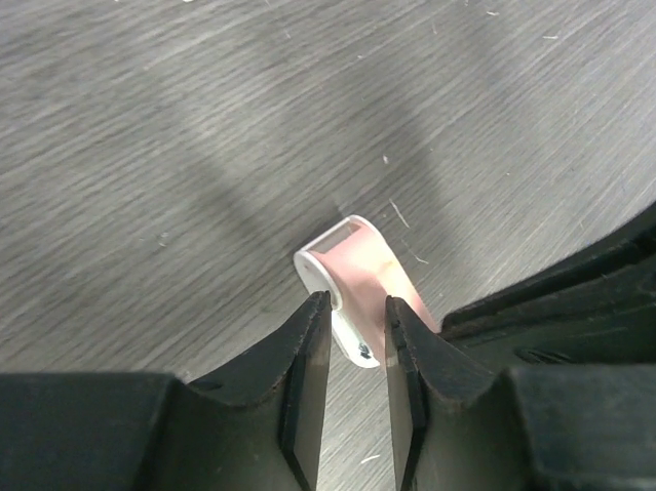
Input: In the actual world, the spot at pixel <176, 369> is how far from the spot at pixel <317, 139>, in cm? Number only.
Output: 9.7
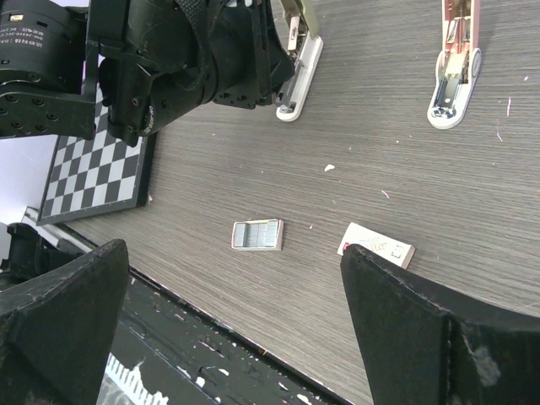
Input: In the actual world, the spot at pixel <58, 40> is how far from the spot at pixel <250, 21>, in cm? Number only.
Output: 13.7
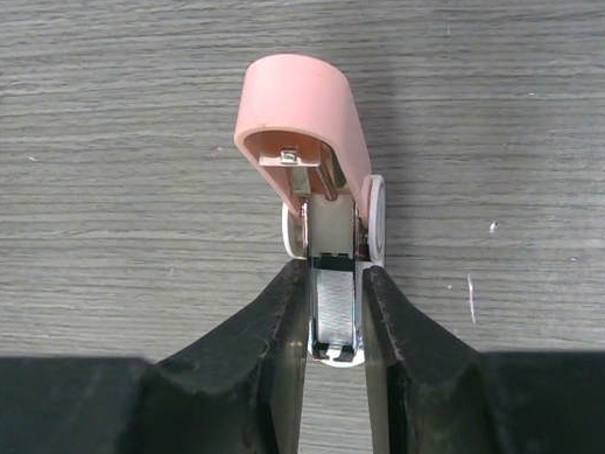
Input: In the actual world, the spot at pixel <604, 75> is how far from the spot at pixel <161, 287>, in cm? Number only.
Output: 16.2
